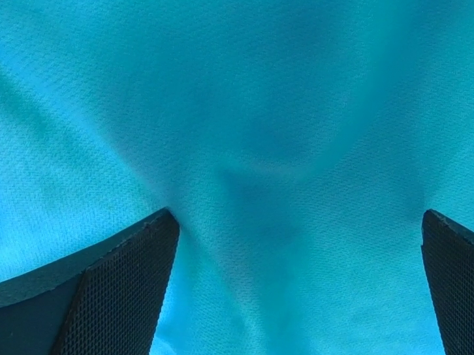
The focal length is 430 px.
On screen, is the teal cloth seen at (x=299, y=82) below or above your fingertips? Above.
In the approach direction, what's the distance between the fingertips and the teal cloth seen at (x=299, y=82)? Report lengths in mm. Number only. 21
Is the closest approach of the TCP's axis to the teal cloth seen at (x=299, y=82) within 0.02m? No.
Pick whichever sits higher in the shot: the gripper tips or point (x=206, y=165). Point (x=206, y=165).
